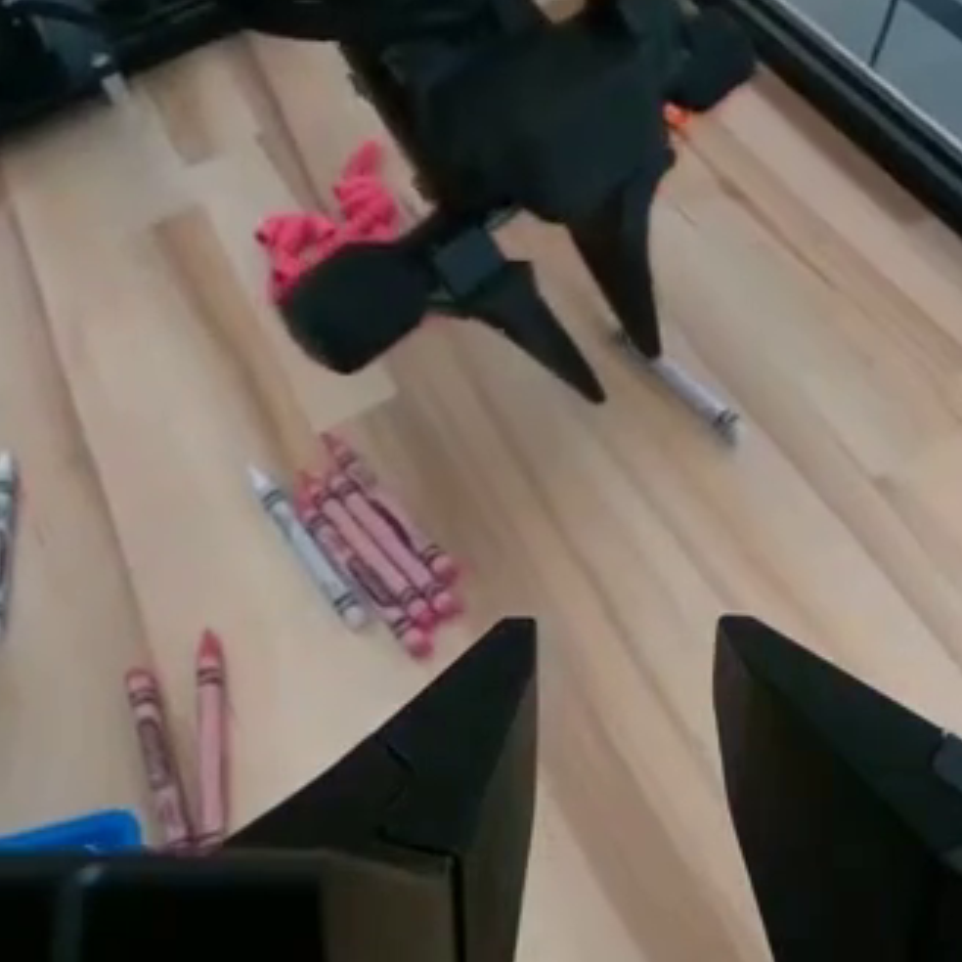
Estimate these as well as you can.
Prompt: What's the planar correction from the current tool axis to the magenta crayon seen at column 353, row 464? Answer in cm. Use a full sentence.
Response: In the end effector's frame, pointing the fingers straight at the magenta crayon seen at column 353, row 464 calls for a shift of 9.1 centimetres to the left and 7.6 centimetres down.

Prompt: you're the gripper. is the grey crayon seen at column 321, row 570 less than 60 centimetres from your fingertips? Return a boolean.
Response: True

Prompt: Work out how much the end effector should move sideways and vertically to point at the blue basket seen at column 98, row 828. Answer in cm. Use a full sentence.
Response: The sideways and vertical offset from the gripper's axis to the blue basket is 14.3 centimetres to the left and 13.8 centimetres down.

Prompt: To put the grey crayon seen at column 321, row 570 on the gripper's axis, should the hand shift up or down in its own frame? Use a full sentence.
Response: In gripper coordinates, the vertical direction toward the grey crayon seen at column 321, row 570 is down.

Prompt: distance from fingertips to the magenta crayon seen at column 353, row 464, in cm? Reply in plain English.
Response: Distance from the fingertips to the magenta crayon seen at column 353, row 464: 30.8 centimetres.

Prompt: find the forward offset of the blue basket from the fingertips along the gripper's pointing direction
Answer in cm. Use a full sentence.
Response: The forward distance from the fingertips along the tool axis to the blue basket is 13.3 centimetres.

